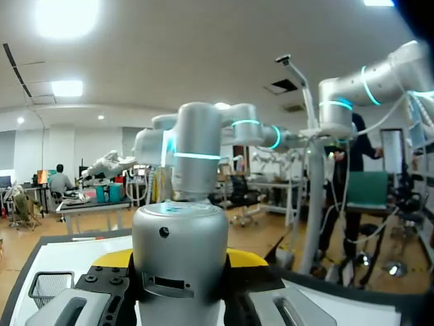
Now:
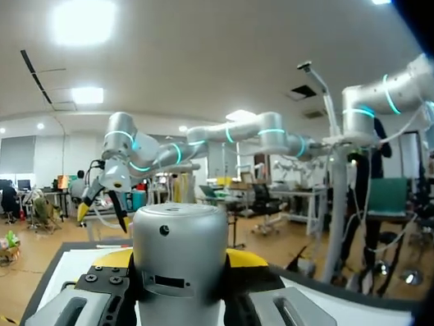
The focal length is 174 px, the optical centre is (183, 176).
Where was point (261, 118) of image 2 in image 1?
[234, 109]
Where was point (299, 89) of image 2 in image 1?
[280, 83]
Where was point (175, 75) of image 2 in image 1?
[154, 68]
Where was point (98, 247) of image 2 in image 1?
[73, 240]
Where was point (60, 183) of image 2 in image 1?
[39, 178]
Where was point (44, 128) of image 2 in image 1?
[24, 122]
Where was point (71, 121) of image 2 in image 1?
[51, 114]
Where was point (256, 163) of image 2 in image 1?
[235, 155]
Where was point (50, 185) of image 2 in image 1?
[30, 181]
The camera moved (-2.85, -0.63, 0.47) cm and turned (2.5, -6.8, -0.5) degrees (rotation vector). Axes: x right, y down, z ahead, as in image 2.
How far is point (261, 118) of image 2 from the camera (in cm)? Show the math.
In image 1: (234, 109)
Lens distortion: too large to triangulate
Estimated depth ~ 66.6 cm
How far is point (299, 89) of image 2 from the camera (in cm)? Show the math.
In image 1: (280, 83)
Lens distortion: too large to triangulate
Estimated depth ~ 236.7 cm
